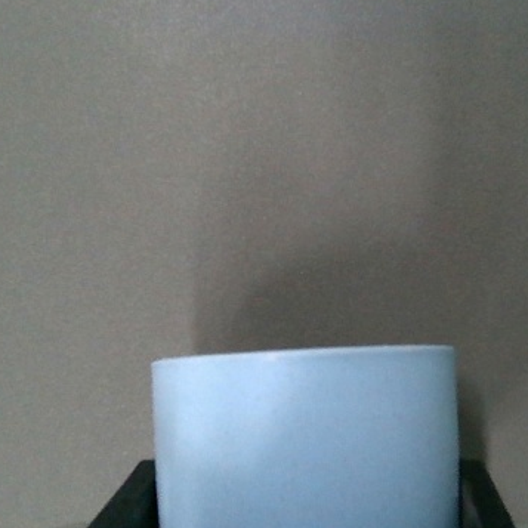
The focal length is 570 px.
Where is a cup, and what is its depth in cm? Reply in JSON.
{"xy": [309, 462], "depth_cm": 11.2}
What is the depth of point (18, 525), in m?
0.192
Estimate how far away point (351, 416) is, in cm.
11.4
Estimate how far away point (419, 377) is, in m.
0.123
